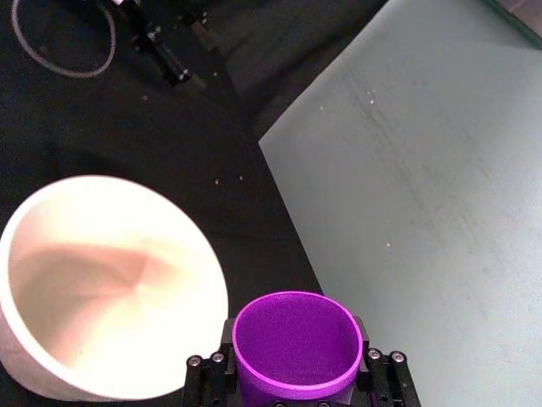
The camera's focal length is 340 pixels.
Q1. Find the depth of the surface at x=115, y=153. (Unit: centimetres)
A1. It's roughly 35.3 cm from the lens.

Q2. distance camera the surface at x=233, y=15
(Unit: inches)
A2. About 32.4 in from the camera.

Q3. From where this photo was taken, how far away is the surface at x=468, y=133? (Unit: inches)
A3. About 27.0 in.

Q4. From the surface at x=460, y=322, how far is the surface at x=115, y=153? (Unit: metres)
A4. 0.655 m or so.

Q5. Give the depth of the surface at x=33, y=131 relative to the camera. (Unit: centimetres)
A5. 29.9 cm.

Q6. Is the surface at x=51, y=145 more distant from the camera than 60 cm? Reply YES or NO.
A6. NO

